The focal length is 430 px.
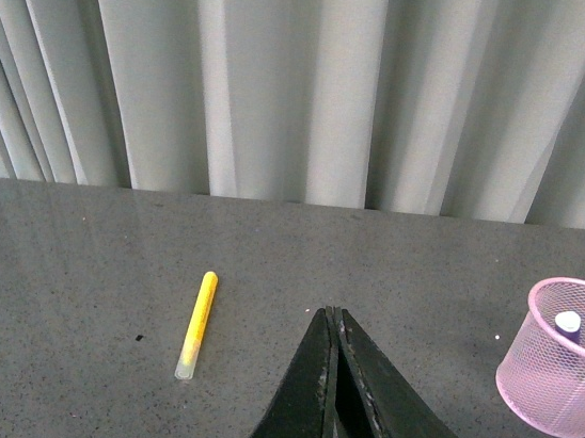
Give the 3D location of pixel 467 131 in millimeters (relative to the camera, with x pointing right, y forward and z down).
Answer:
(241, 594, -121)

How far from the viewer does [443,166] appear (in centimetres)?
59.8

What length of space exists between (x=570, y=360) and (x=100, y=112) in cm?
62.2

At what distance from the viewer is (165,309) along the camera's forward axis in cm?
43.4

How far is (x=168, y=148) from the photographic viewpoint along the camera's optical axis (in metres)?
0.621

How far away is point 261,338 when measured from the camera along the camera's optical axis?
0.407m

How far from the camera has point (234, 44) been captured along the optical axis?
1.680ft

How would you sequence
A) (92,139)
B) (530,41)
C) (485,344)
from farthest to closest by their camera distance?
(92,139), (530,41), (485,344)

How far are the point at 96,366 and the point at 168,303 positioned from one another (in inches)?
3.72

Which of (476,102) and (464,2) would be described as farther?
(476,102)

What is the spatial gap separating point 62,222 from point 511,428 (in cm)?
56.1

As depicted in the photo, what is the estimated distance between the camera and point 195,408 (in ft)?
1.110

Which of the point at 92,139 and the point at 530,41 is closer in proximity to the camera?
the point at 530,41

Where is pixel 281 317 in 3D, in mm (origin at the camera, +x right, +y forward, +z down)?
(-12, 433, 101)

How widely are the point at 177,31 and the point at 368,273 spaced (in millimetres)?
386

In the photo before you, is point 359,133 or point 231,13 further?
point 359,133

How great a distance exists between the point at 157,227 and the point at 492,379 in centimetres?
42.7

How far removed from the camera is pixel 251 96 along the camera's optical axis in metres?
0.555

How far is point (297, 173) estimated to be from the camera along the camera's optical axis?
64.7 centimetres

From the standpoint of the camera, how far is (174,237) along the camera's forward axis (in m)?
0.547

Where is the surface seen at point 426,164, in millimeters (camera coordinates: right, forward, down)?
(184, 592, -75)

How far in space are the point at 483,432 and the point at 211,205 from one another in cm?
43.9

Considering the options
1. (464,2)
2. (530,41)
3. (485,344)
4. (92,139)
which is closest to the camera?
(485,344)
